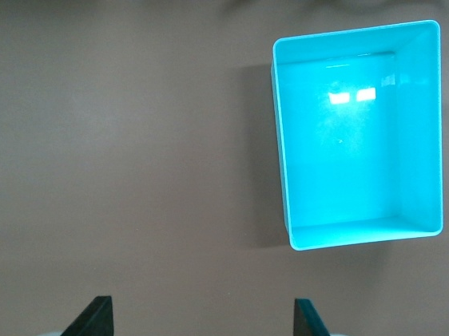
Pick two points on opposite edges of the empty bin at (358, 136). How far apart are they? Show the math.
True size ≈ 31.7 cm
Edge pixels: (353, 30), (373, 241)
Size in the image = √((373 - 353)² + (241 - 30)²) = 212 px
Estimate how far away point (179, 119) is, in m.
0.561
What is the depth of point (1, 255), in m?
0.603
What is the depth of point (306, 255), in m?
0.594
